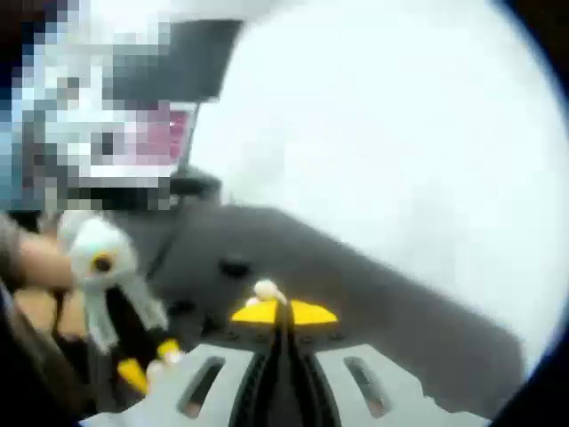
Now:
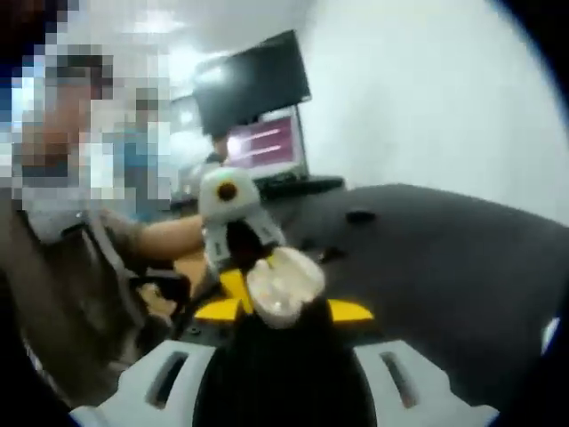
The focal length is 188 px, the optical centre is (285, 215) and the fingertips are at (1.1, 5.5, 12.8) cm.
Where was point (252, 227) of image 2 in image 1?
[130, 298]
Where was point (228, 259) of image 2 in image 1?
[117, 344]
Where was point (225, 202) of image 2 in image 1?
[102, 272]
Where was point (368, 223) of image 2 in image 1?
[241, 278]
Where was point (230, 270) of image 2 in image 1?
[125, 362]
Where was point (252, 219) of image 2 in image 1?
[129, 287]
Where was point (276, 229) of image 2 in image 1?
[158, 307]
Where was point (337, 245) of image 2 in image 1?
[213, 312]
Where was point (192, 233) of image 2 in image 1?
[64, 269]
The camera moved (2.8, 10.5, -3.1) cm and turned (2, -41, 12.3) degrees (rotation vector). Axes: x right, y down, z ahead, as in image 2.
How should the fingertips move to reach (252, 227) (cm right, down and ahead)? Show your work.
Same point in image 1: (130, 298)
Lens distortion: too large to triangulate
Depth ≈ 22.7 cm
Right of the camera = (x - centre x) × depth / focal length = (252 - 285) × 22.7 / 188 = -4.0 cm
Down from the camera = (y - centre y) × depth / focal length = (227 - 215) × 22.7 / 188 = 1.4 cm
From the fingertips = (right, down, depth) - fingertips = (-4.0, 1.4, 22.7) - (1.1, 5.5, 12.8) = (-5.1, -4.1, 9.9) cm
Would the fingertips close on that exact spot? no
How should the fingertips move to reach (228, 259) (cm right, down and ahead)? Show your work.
Same point in image 1: (117, 344)
Lens distortion: too large to triangulate
Depth ≈ 18.7 cm
Right of the camera ≈ -5.9 cm
Down from the camera ≈ 4.6 cm
From the fingertips = (right, down, depth) - fingertips = (-5.9, 4.6, 18.7) - (1.1, 5.5, 12.8) = (-7.0, -0.9, 5.9) cm
Would the fingertips close on that exact spot? no
